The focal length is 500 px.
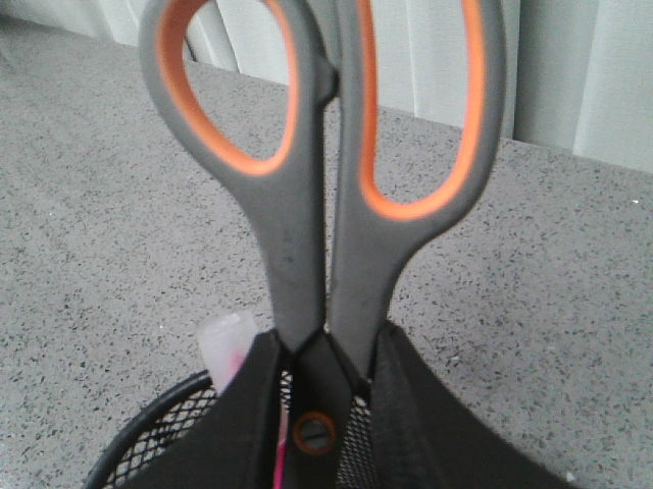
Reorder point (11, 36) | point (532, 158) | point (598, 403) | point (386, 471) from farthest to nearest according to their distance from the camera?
point (11, 36) > point (532, 158) > point (598, 403) > point (386, 471)

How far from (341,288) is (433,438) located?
0.04 metres

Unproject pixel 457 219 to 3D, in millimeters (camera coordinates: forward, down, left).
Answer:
(98, -3, -25)

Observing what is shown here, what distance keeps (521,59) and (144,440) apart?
312mm

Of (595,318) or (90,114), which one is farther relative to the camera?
(90,114)

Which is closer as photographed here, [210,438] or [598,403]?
[210,438]

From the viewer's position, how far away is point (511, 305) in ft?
0.81

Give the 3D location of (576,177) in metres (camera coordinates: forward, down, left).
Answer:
(0.302, -0.034, -0.148)

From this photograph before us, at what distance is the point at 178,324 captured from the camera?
10.77 inches

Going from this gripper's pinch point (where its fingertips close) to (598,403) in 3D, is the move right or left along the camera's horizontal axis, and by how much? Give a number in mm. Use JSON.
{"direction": "right", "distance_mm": 110}

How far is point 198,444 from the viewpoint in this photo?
71 mm

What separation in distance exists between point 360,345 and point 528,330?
0.16 metres

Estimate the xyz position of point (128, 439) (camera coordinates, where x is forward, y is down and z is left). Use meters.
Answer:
(0.130, 0.053, 0.052)

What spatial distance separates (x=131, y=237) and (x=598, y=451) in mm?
285

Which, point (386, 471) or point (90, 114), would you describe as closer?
point (386, 471)

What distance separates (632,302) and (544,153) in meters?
0.12

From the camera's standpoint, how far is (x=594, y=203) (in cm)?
28.6

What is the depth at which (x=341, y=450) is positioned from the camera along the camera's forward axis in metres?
0.12

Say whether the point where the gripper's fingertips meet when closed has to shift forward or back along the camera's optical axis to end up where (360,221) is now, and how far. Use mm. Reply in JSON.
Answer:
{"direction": "back", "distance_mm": 20}

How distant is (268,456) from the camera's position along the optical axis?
0.298 ft

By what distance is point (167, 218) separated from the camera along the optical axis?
0.34 m

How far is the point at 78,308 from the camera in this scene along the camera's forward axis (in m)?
0.29

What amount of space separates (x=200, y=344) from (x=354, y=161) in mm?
61

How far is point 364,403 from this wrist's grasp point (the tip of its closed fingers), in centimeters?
1.1

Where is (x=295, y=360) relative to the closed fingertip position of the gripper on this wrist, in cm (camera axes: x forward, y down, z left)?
(-0.9, -0.5, 0.8)

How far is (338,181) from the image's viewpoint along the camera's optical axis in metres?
0.10

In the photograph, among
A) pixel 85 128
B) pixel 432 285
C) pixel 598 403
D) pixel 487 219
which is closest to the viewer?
pixel 598 403
